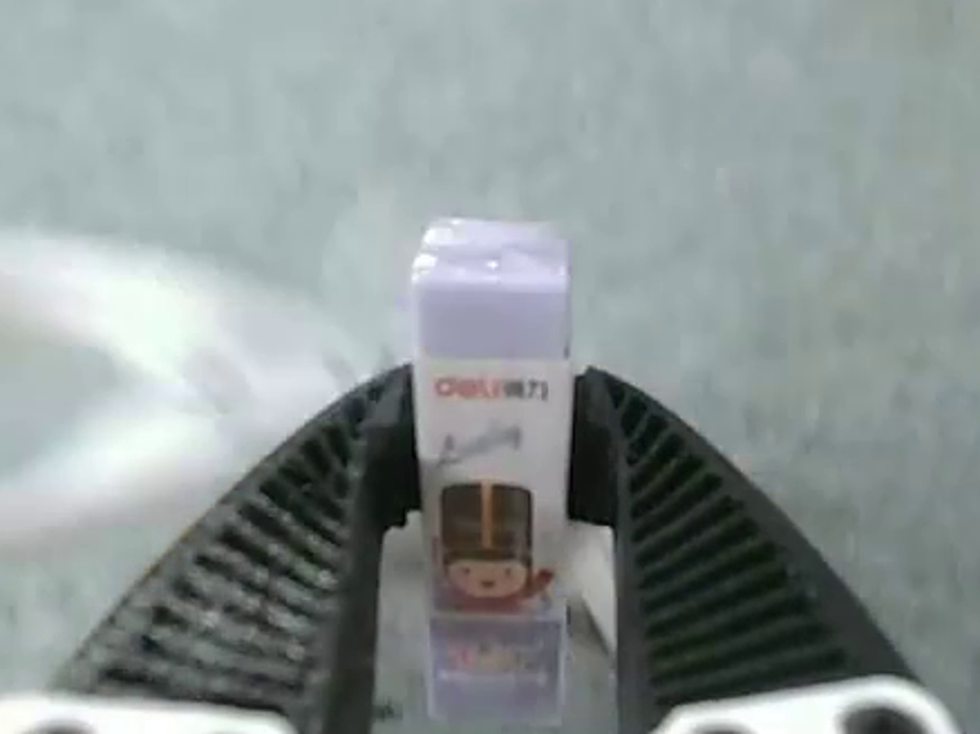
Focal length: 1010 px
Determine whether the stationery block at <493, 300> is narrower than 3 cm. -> Yes.
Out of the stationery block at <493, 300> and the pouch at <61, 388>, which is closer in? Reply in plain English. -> It looks like the stationery block is nearer.
